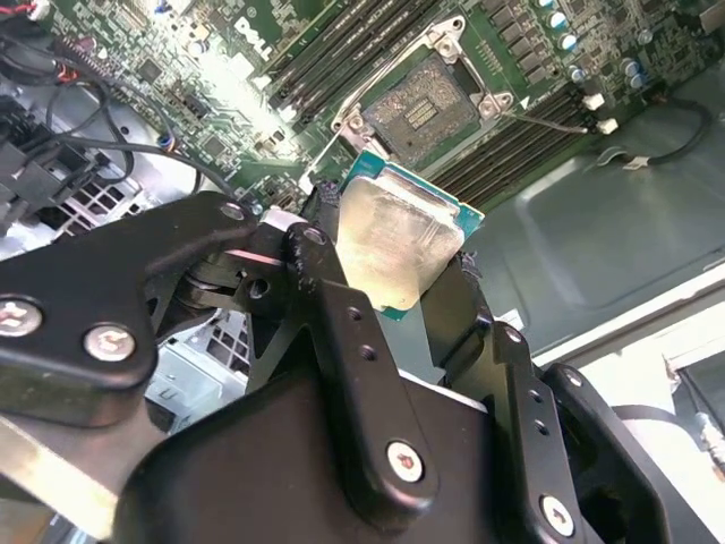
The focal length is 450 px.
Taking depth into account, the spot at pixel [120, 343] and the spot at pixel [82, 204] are 289 mm apart.
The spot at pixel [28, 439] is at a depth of 54 mm.
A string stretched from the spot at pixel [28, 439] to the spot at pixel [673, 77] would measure 352 mm.
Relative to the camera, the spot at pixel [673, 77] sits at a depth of 276 mm.
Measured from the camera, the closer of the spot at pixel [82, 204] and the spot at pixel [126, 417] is the spot at pixel [126, 417].
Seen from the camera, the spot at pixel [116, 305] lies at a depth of 66 mm.
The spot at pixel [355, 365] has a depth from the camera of 74 mm.
